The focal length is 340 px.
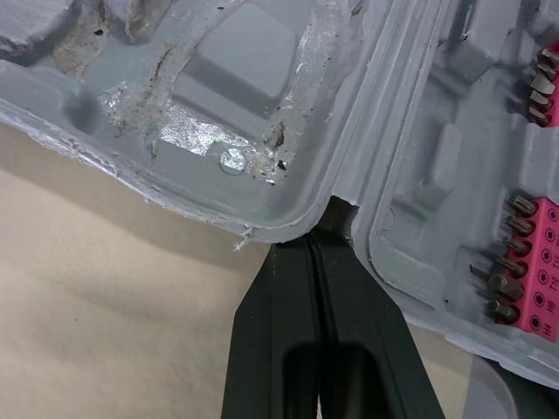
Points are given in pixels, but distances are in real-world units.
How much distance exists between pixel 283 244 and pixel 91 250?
0.054m

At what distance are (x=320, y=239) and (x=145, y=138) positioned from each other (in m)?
0.053

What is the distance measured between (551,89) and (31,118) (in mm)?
180

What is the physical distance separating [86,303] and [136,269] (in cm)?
1.5

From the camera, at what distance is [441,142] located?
4.70 inches

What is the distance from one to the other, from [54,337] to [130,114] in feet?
0.201

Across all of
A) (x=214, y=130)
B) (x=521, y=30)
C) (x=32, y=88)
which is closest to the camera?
(x=32, y=88)

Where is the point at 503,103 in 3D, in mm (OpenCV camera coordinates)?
(93, -44, 139)

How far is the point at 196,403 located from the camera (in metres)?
0.096

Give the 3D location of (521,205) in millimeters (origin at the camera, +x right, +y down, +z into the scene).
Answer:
(90, -2, 125)

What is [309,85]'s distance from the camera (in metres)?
0.106

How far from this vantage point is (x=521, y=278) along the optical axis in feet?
0.389

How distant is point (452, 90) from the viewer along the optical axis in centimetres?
13.1

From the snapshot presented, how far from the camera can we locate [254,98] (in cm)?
10.2

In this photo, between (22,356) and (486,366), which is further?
(486,366)

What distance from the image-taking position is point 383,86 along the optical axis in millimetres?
103

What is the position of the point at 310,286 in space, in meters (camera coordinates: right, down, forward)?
(0.007, 0.015, 0.069)

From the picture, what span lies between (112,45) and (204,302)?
76mm

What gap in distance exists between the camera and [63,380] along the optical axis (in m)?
0.088

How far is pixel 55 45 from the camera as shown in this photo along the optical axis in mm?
84

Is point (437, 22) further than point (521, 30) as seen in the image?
No

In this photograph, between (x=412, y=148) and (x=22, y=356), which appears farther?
(x=412, y=148)

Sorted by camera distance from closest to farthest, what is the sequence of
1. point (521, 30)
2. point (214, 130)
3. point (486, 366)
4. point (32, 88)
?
1. point (32, 88)
2. point (214, 130)
3. point (486, 366)
4. point (521, 30)
